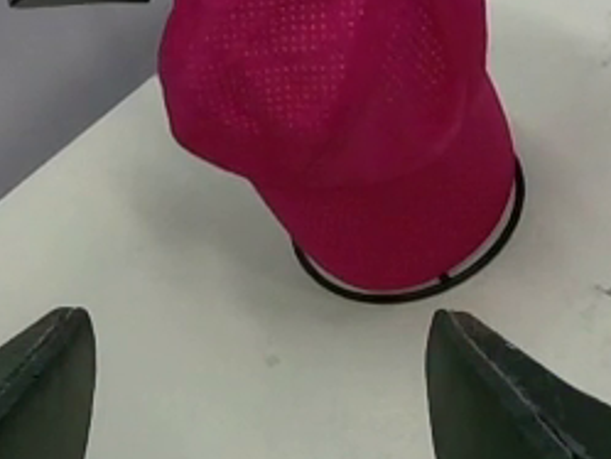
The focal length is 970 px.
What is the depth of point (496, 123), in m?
0.507
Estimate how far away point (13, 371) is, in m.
0.113
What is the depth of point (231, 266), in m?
0.607
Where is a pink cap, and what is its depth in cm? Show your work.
Location: (327, 35)
Opposite edges: (163, 81), (485, 25)
Span in pixels = sqrt((485 - 163)^2 + (81 - 25)^2) = 327 px
Physical span: about 14.8 cm
Depth = focal length * physical span / span in pixels = 970 * 14.8 / 327 = 43.9 cm
